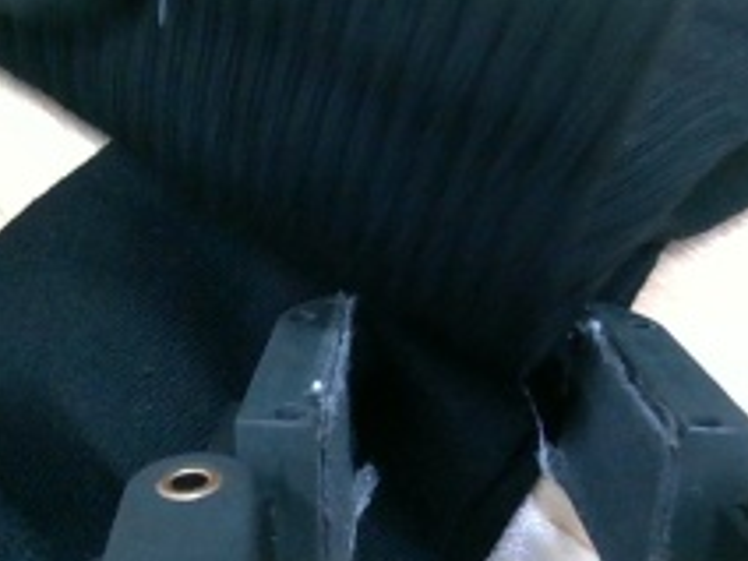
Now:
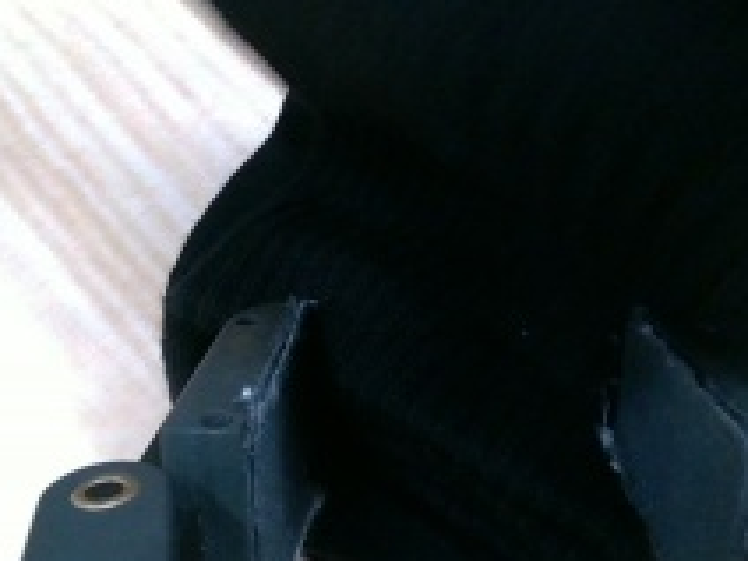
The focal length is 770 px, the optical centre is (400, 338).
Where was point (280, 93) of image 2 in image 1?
hidden
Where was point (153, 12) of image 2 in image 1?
out of view
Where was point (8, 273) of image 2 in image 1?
out of view
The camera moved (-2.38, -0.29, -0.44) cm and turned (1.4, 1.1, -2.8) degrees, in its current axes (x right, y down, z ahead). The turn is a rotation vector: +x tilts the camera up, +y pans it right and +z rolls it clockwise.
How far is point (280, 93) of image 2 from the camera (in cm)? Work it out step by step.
In image 1: hidden, so can't triangulate
Depth ≈ 15.7 cm
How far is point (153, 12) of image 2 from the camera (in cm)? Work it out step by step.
In image 1: out of view, so can't triangulate
Depth ≈ 17.0 cm
